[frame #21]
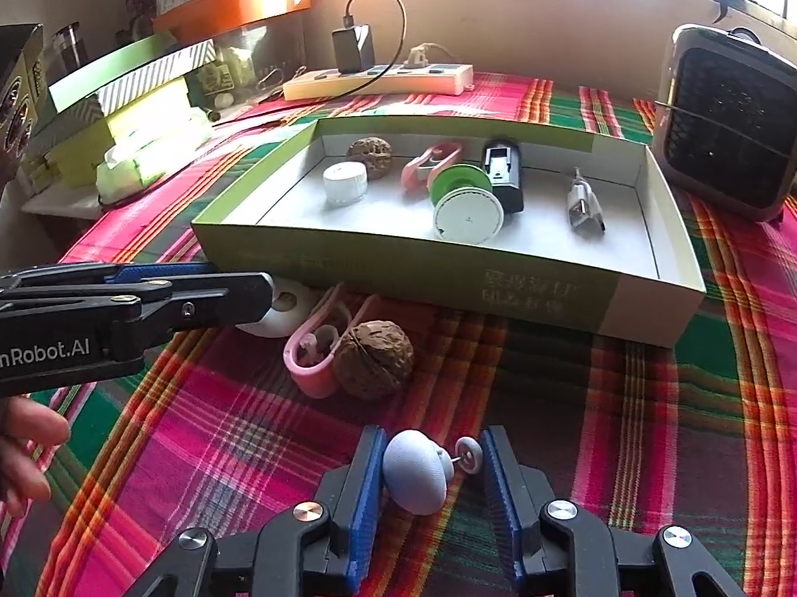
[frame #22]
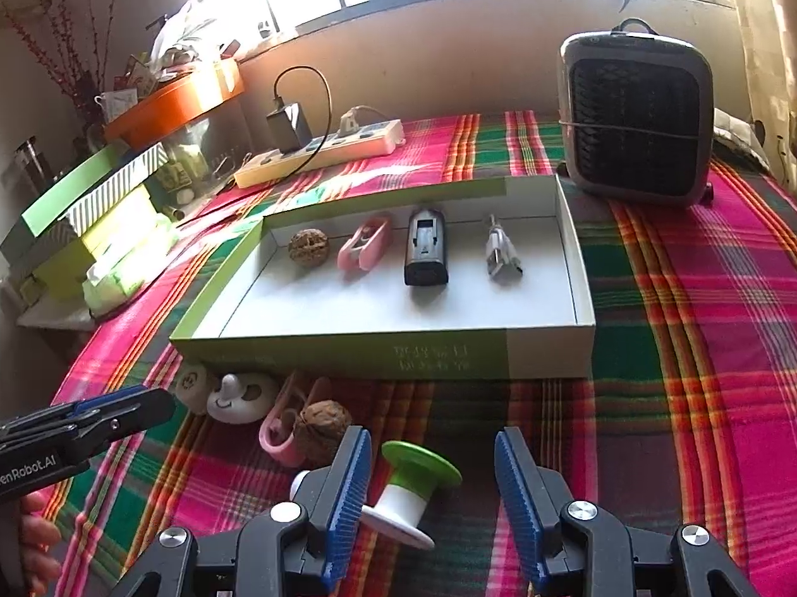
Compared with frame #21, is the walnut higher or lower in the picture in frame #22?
Higher
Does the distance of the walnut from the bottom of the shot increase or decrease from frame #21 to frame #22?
Increase
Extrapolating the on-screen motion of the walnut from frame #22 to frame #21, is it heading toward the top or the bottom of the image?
The bottom
